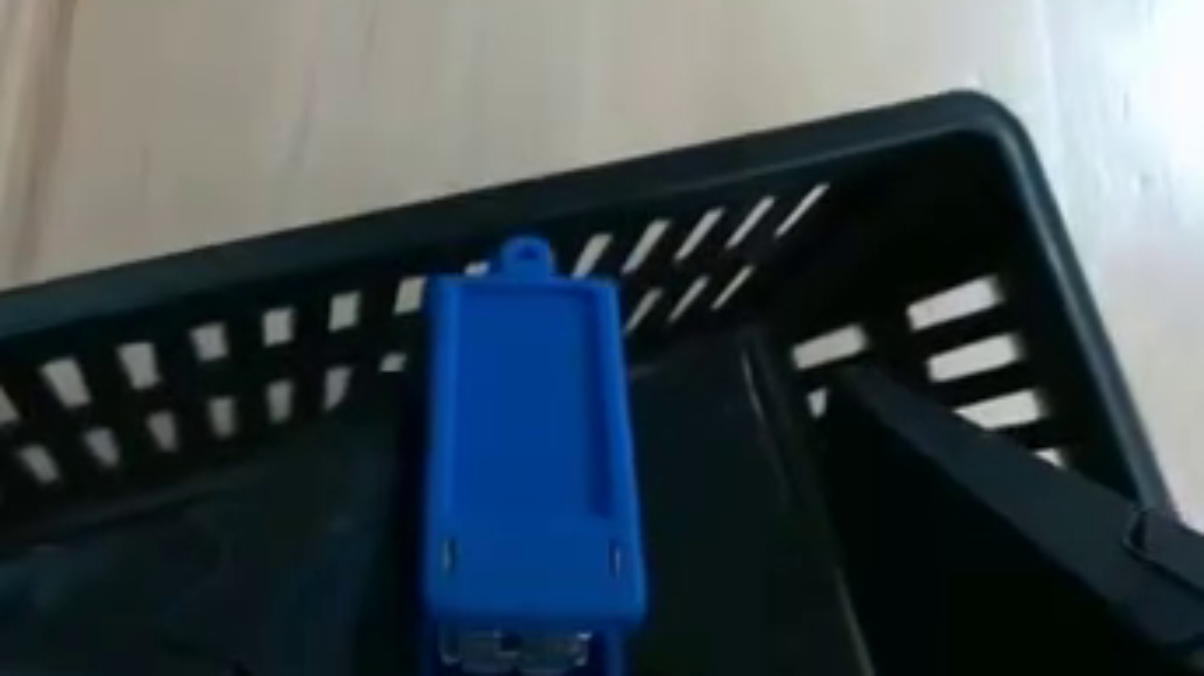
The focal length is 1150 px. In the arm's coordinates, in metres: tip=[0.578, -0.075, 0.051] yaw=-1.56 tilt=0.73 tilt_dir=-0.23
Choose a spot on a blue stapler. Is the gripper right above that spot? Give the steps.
Blue stapler: at (526, 488)
Going straight down, the gripper lands at: (537, 506)
Gap right in the picture ≈ -0.015 m
Gap up in the picture ≈ -0.007 m
Picture right, in the arm's axes = (cos(yaw), sin(yaw)) = (cos(-1.56), sin(-1.56)) = (0.011, -1.000)
Picture up, in the arm's axes = (-sin(yaw), cos(yaw)) = (1.000, 0.011)
Move = gap right × picture right + gap up × picture up = -0.015 × (0.011, -1.000) + (-0.007) × (1.000, 0.011) = (-0.007, 0.015) m
New position = tip + move = (0.578, -0.075) + (-0.007, 0.015) = (0.571, -0.060) m
Length of the move = √((-0.007)² + 0.015²) = 0.017 m
Lined up (within 0.02 m)? 0.017 < 0.02, so yes
